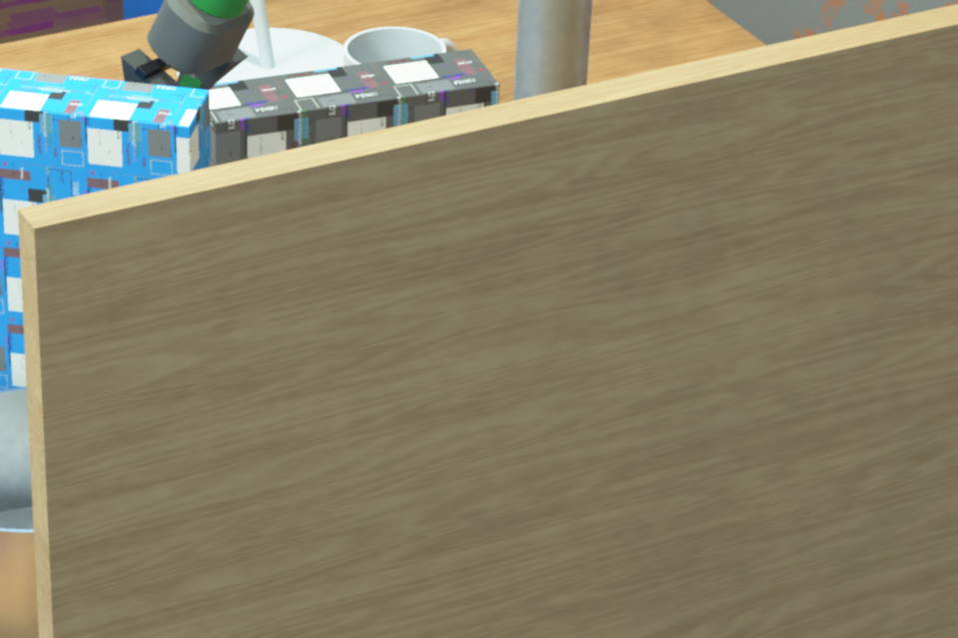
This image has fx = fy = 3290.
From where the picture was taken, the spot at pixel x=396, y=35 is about 2.65 m away.
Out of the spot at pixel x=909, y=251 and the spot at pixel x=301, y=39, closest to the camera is the spot at pixel x=909, y=251.
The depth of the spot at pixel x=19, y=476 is 2.18 m.
